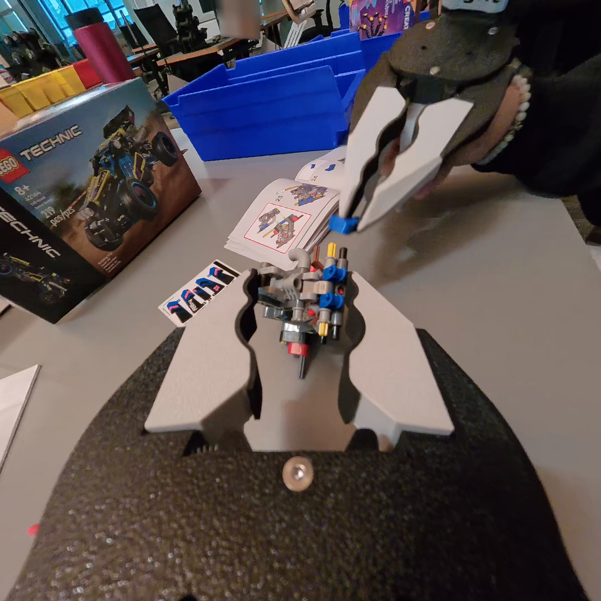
Prompt: The surface at column 585, row 346 or the surface at column 587, row 182: which one is nearer the camera?
Response: surface at column 585, row 346

Prompt: How far does the camera sit from the surface at column 278, row 367 (m)? Roughly is fine. Digits only.
Response: 0.19

Prompt: The surface at column 182, row 338 or the surface at column 156, row 72, farther from camera?
Response: surface at column 156, row 72

Prompt: Give the depth of the surface at column 492, row 452 relative to the camera. (Unit: m) Roughly is fine. Digits only.
Response: 0.06

